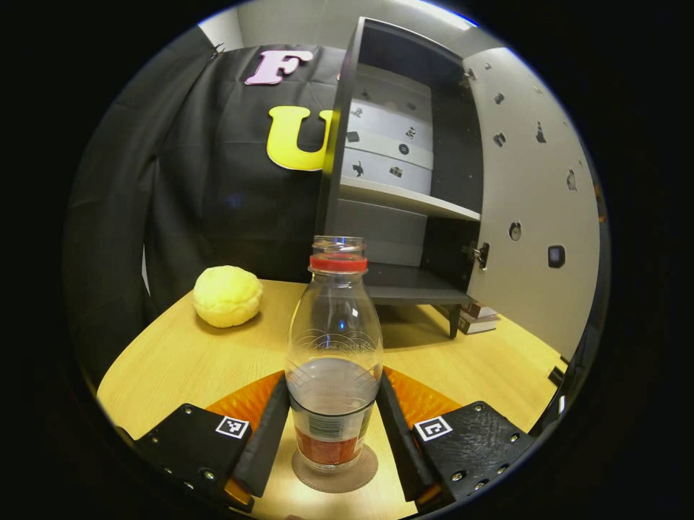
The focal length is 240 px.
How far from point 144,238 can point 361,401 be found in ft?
3.268

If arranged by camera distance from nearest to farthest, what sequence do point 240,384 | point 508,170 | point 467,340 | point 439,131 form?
point 240,384
point 508,170
point 467,340
point 439,131

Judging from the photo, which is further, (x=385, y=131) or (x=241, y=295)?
(x=385, y=131)

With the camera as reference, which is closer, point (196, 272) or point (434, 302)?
point (434, 302)

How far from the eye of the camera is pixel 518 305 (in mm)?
317

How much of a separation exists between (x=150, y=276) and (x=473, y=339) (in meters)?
1.143

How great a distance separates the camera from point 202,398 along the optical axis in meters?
0.207

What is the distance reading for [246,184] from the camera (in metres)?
0.711

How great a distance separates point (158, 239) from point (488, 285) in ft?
3.469

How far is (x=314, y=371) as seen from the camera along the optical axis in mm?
106

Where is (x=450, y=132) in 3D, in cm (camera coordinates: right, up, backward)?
(31.9, 43.6, -54.2)

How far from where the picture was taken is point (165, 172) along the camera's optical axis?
0.624 metres

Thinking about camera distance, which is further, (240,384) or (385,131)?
(385,131)

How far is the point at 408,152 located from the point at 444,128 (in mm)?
160

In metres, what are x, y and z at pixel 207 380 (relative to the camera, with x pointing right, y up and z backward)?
(-0.199, -0.200, -0.244)

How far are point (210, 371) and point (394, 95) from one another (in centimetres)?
97.1

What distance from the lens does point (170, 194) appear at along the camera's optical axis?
0.650 meters

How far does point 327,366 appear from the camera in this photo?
106 millimetres

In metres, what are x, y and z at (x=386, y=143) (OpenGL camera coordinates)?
(0.126, 0.408, -0.619)

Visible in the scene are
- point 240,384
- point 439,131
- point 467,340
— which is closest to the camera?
point 240,384

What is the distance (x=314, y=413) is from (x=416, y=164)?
747 millimetres

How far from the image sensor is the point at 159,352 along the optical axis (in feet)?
0.860

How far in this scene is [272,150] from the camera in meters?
0.699
